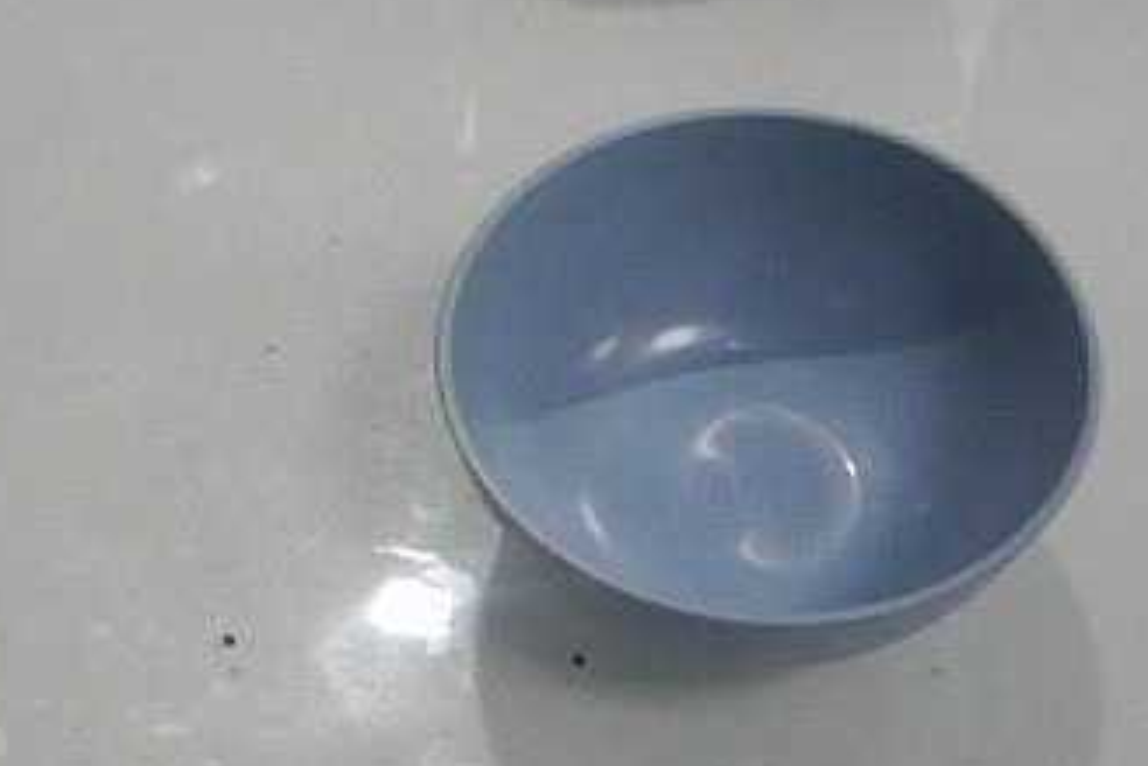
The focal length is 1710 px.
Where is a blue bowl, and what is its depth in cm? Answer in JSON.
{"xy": [764, 365], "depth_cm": 41.5}
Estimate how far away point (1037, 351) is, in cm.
36.2
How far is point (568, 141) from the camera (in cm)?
46.1
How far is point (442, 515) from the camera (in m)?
0.400
